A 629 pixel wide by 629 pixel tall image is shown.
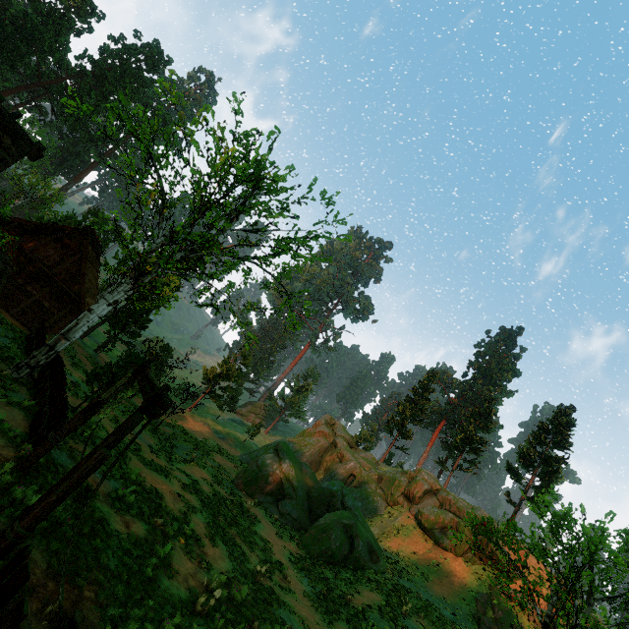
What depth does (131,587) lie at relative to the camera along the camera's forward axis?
7.26 meters

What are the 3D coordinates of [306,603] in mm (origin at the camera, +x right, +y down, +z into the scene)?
(-389, 13474, 14641)

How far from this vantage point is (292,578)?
1641 cm

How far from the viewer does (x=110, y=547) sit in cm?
792

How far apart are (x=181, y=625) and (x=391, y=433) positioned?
138 feet

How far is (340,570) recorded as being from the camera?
21.1 meters

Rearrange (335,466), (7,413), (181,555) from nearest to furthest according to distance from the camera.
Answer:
(7,413), (181,555), (335,466)

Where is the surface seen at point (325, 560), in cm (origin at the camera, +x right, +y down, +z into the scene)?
(76, 1659, 2119)

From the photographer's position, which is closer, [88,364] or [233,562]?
[233,562]

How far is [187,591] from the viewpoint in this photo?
8.97 meters

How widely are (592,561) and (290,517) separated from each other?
755 inches

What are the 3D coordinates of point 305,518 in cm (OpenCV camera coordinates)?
(-74, 1626, 2508)

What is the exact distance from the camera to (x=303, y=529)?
80.4 ft

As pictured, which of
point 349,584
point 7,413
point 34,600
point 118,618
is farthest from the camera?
point 349,584

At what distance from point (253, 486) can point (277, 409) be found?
46.2 meters

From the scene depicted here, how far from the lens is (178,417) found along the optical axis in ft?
127

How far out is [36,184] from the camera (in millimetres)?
49344

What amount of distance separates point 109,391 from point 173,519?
6.76 meters

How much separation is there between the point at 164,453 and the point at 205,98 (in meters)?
85.8

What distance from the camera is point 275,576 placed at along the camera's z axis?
1520cm

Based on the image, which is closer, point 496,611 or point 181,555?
point 181,555

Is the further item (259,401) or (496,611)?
(259,401)

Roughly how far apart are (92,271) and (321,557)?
2838 centimetres
